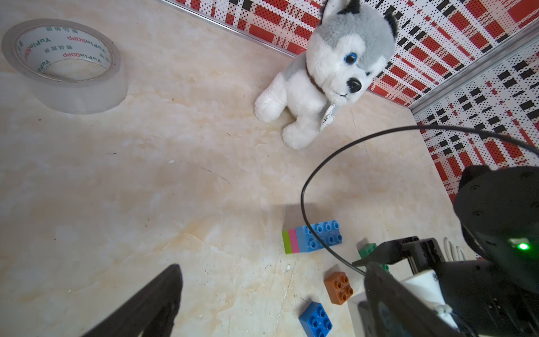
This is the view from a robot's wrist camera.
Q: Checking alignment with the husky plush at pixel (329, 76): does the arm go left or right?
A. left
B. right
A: B
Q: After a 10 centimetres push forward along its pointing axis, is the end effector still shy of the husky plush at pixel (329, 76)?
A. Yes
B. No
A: A
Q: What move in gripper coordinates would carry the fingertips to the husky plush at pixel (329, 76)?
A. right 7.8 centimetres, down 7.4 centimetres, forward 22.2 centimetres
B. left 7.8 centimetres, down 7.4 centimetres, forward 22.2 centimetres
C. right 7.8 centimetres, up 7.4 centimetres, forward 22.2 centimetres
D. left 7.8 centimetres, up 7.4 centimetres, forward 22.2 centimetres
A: C
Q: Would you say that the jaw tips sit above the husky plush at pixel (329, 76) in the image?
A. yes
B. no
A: B
